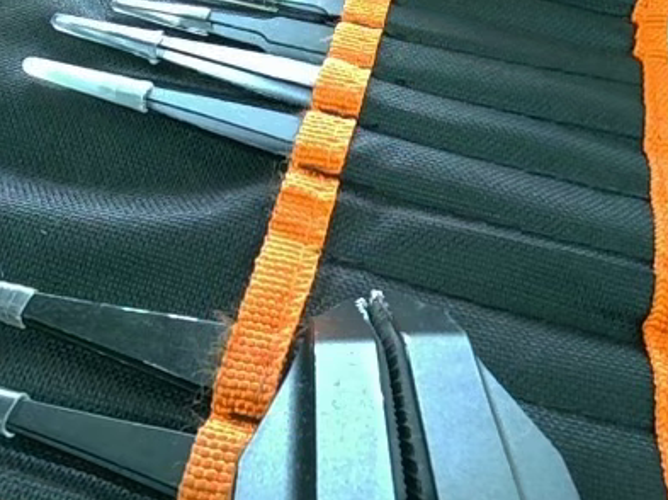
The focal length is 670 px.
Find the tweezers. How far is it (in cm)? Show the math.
Pixel: (281, 79)
Endpoints: (51, 21), (311, 86)
Apparent size = √((311 − 51)² + (86 − 21)²) = 268 px
Real size ≈ 5.7 cm
Depth = focal length × real size / apparent size = 670 × 5.7 / 268 = 14.2 cm
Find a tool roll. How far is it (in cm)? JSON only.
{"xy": [493, 194], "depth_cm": 12.2}
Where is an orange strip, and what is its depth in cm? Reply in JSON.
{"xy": [284, 267], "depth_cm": 11.2}
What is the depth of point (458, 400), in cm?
6.9
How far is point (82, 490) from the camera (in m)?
0.09
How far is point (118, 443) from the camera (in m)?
0.10
